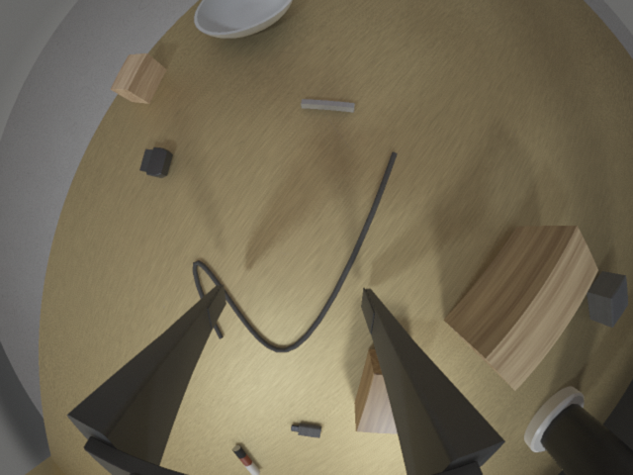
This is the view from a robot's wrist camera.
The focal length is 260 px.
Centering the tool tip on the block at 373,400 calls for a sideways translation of 2.1 in right.
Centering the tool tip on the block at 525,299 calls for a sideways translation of 5.3 in right.
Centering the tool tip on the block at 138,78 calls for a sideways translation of 5.8 in left.
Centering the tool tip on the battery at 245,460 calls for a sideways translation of 2.3 in left.
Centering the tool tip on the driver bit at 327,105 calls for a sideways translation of 1.0 in right.
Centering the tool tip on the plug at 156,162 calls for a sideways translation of 4.6 in left.
